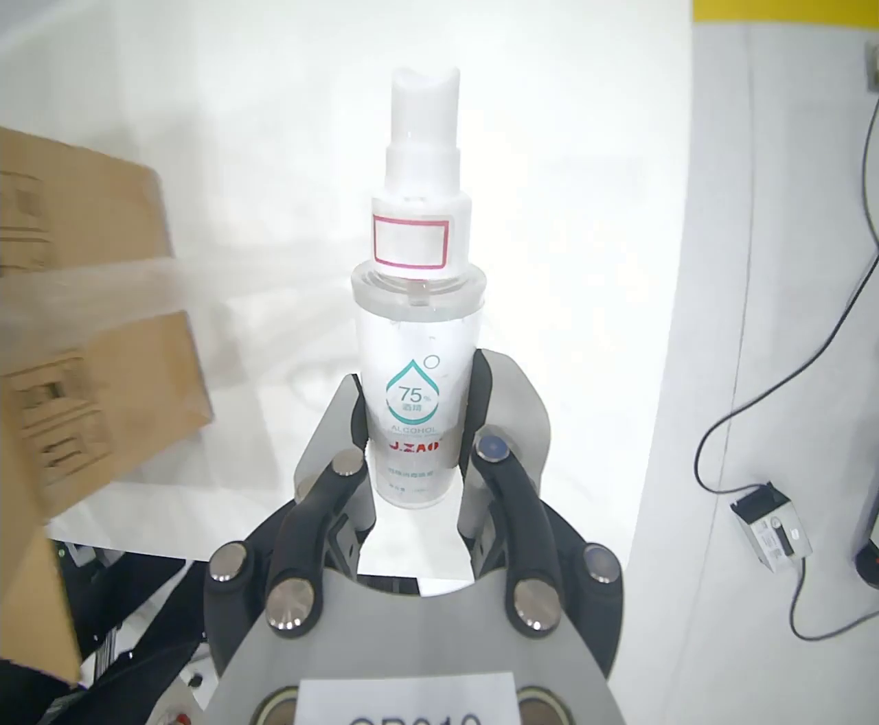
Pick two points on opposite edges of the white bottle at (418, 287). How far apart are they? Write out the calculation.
Real size ~ 3.6 cm
Endpoints: (353, 294), (485, 281)
Apparent size = sqrt((485 - 353)**2 + (294 - 281)**2) = 133 px
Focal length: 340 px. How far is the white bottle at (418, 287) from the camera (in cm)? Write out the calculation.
Distance = focal length * real size / apparent size = 340 * 3.6 / 133 = 9.2 cm
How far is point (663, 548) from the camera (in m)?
0.980
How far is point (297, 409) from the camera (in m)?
0.327
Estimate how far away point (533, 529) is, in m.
0.067
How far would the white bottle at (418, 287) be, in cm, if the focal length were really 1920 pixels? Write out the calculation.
Distance = focal length * real size / apparent size = 1920 * 3.6 / 133 = 52.0 cm
